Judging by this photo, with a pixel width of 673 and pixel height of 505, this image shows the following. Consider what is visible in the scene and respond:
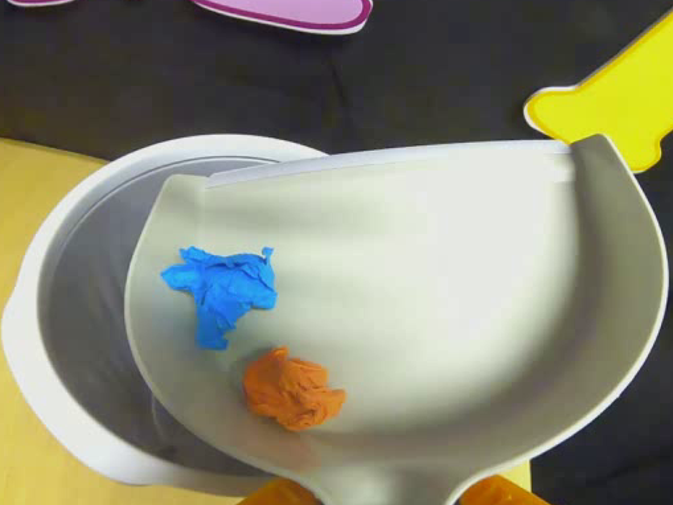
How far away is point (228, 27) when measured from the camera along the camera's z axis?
34.2cm

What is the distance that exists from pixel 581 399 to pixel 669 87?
1.186 feet

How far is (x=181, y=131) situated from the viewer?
1.602ft

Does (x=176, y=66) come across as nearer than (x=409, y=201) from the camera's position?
No

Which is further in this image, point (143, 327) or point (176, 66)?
point (176, 66)

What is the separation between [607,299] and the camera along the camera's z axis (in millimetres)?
127

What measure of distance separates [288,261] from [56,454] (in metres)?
0.39

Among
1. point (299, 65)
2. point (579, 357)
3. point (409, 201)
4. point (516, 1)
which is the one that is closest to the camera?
point (579, 357)

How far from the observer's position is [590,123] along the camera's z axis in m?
0.35

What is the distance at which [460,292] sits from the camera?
152mm

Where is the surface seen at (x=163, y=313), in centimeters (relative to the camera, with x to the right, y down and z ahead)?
(-6.7, 2.6, 15.2)

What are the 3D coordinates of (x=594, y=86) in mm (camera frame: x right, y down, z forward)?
(230, -179, 308)

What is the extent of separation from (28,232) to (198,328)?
0.47 m

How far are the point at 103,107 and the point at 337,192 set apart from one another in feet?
1.50

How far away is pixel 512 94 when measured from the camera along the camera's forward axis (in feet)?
1.15

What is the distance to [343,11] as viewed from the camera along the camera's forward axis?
30.9cm

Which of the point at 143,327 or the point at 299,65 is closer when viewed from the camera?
the point at 143,327

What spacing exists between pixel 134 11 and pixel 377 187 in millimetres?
368

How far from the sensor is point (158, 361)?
5.18 inches

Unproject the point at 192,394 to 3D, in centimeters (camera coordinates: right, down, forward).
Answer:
(-5.0, 5.3, 13.0)

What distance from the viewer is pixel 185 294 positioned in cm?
16.8

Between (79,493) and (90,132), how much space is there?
51.3 centimetres

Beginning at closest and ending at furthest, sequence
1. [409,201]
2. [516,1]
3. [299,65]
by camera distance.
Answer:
[409,201] → [516,1] → [299,65]
